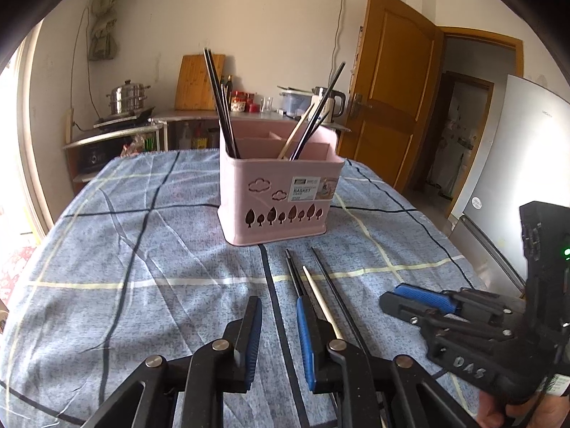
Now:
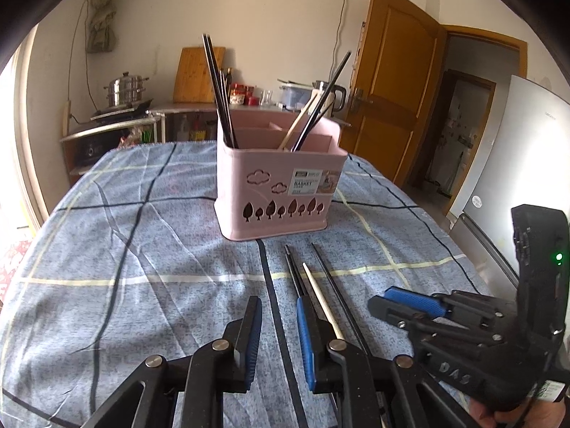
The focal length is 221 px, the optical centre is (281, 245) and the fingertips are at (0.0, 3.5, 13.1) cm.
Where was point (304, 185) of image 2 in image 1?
[303, 192]
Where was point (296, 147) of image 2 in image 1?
[295, 155]
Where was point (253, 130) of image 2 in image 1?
[254, 140]
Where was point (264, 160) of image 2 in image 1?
[264, 169]
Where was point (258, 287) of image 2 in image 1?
[261, 289]
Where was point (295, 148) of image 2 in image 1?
[294, 157]
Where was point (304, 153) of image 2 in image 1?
[303, 162]
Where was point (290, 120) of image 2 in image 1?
[289, 130]
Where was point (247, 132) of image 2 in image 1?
[248, 142]
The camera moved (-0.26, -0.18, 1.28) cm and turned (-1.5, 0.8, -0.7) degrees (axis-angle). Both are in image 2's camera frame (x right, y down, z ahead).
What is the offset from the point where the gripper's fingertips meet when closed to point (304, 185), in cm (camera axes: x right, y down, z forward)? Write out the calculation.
In image 1: (303, 192)
Lens distortion: small
Without the rotation = (303, 192) rotated by (1.5, -0.8, 0.7) degrees = (301, 186)
Parallax in x = 301 - 304 = -3 px, too small to triangulate
Depth by eye: about 25.0 cm
Right of the camera: about 2.7 cm
Down from the camera: about -7.0 cm
Offset = (right, down, depth) - fingertips = (2.7, -7.0, 25.0) - (0.0, 3.5, 13.1) = (2.7, -10.5, 11.9) cm
Between the fingers? no
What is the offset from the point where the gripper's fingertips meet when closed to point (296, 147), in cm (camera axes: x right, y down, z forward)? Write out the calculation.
In image 1: (295, 155)
Lens distortion: small
Without the rotation = (295, 155) rotated by (1.5, -0.8, 0.7) degrees = (293, 148)
Parallax in x = 293 - 296 = -3 px, too small to triangulate
Depth by eye: about 21.7 cm
Right of the camera: about 1.6 cm
Down from the camera: about -10.4 cm
Offset = (right, down, depth) - fingertips = (1.6, -10.4, 21.7) - (0.0, 3.5, 13.1) = (1.6, -13.9, 8.6) cm
Between the fingers? no
